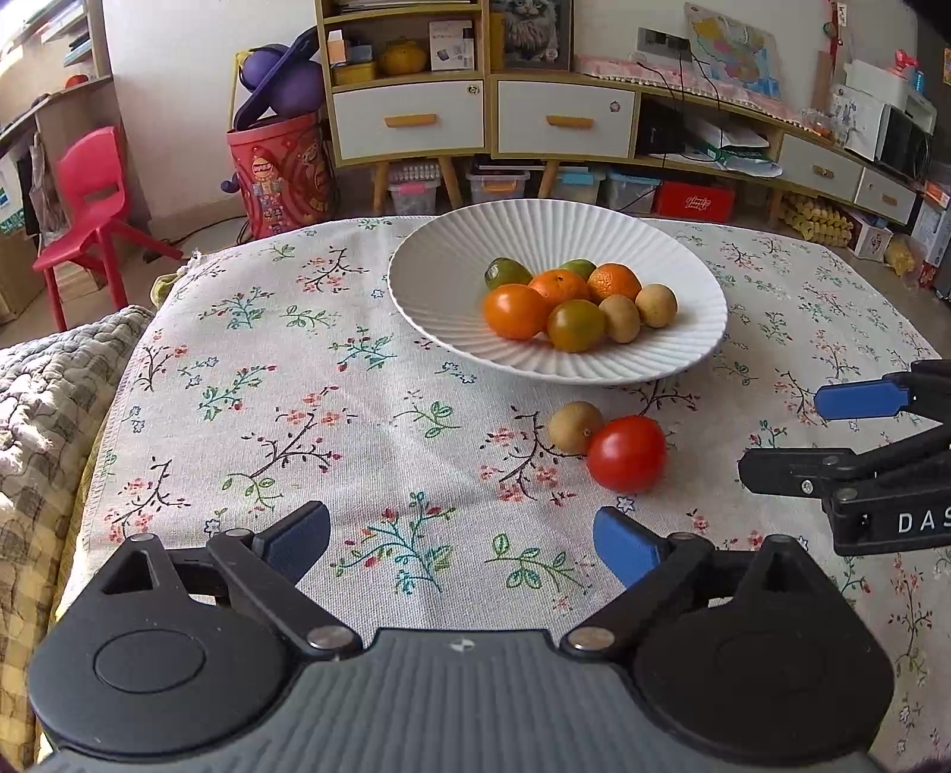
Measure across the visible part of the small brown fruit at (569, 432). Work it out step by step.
Physical span: about 2.7 cm
Endpoints: (558, 450), (589, 402)
Span in pixels = sqrt((589 - 558)^2 + (450 - 402)^2) = 57 px
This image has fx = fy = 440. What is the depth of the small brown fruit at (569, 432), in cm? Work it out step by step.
Depth = focal length * physical span / span in pixels = 440 * 2.7 / 57 = 20.8 cm
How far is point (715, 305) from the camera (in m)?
0.230
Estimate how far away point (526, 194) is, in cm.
112.5
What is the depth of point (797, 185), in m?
1.003
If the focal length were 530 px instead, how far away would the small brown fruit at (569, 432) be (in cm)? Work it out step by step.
Depth = focal length * physical span / span in pixels = 530 * 2.7 / 57 = 25.1 cm
